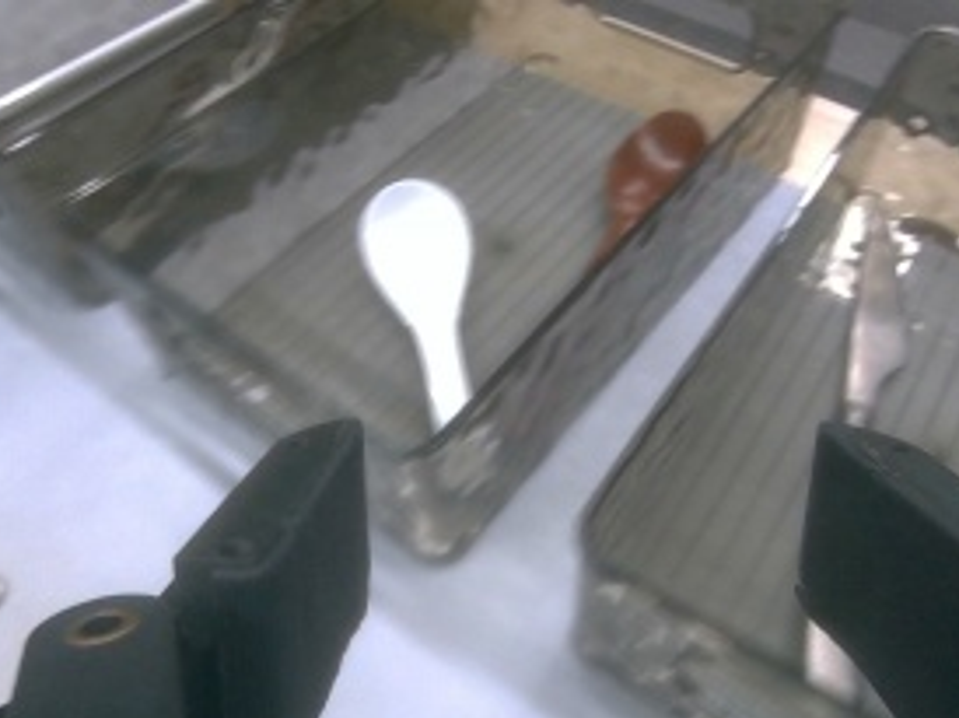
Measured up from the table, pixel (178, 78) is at 7 centimetres.
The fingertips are 14 centimetres off the table.
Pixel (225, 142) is 3 centimetres above the table.
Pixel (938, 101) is 5 centimetres above the table.
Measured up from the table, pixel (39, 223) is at 5 centimetres.
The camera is 24 centimetres above the table.
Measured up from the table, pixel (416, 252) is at 2 centimetres.
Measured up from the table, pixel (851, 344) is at 0 centimetres.
